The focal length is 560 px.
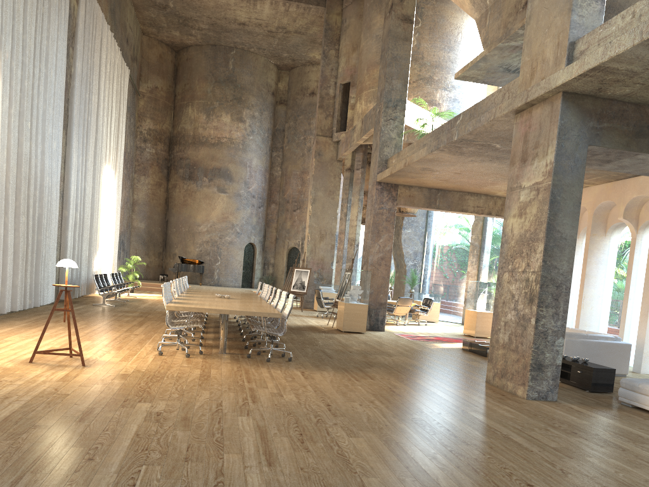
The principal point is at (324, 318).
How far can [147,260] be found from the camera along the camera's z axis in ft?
88.7

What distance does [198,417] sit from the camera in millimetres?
4990

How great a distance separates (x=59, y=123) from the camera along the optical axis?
1346 cm

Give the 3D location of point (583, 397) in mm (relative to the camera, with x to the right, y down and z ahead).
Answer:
(3561, 1078, 7660)

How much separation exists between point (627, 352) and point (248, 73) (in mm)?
22451

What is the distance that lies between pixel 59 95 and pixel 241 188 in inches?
546

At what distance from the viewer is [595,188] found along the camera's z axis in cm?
1237

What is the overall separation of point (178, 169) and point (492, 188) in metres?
17.8

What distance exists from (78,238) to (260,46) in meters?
14.8

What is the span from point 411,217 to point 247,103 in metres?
10.9

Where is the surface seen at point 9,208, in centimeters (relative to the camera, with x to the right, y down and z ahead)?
(-596, -208, 1053)

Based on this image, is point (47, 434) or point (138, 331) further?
point (138, 331)

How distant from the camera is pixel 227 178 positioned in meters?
26.6

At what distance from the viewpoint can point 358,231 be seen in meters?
20.6

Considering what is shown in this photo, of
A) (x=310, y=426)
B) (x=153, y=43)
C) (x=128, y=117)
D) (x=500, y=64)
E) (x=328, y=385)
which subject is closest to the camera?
(x=310, y=426)

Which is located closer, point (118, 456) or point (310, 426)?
point (118, 456)

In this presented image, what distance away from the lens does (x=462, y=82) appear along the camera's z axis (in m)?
17.5

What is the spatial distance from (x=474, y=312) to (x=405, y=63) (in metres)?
6.77

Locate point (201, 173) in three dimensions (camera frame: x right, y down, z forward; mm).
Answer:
(-5834, -6915, 26498)

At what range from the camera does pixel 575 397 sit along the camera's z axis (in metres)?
7.56

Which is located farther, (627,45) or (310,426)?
(627,45)

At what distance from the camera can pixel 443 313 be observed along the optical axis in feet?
115

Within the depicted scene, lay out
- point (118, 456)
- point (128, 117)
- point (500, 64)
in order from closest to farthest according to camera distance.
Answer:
point (118, 456) < point (500, 64) < point (128, 117)
